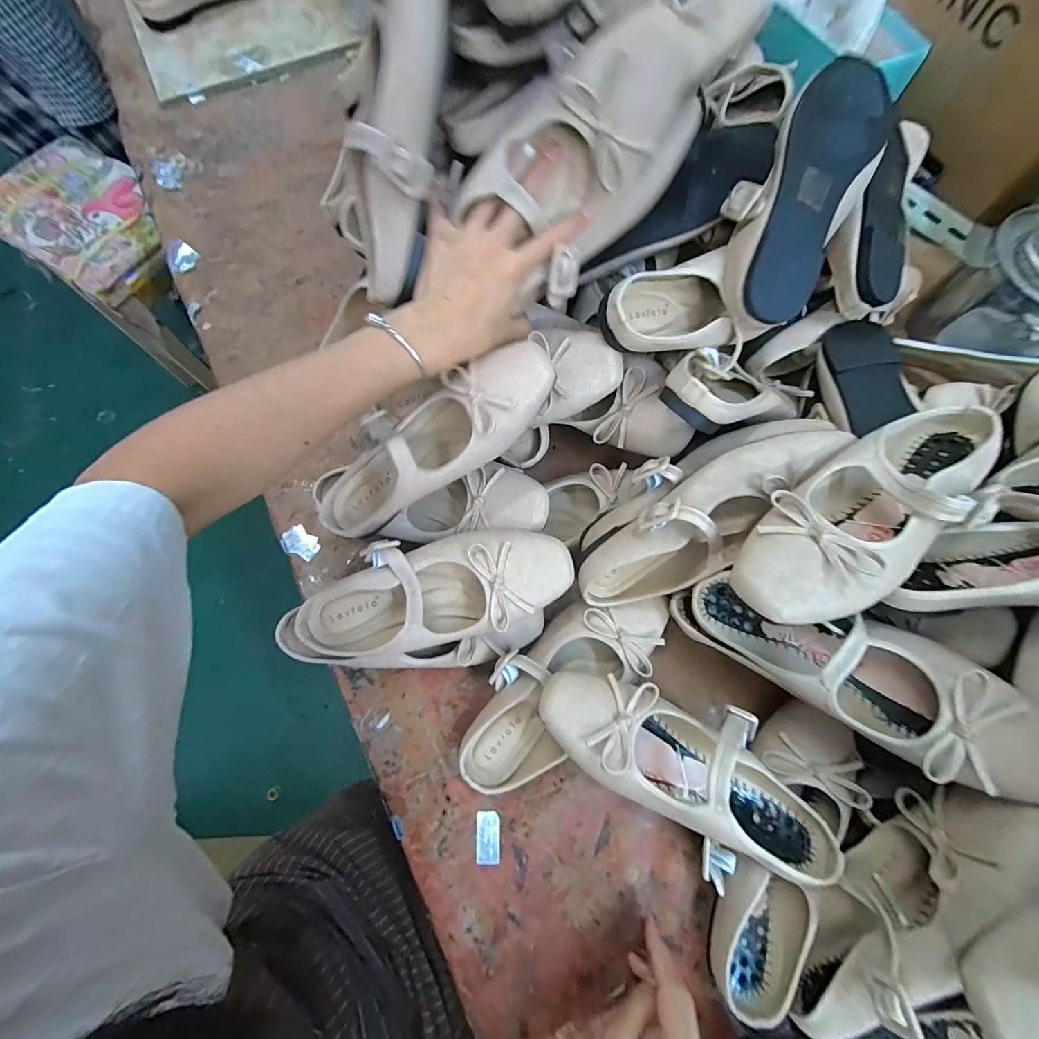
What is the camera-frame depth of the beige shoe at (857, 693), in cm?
34.3
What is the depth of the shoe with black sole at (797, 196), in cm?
35.1
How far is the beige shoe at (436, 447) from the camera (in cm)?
37.9
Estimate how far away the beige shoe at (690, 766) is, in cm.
34.9
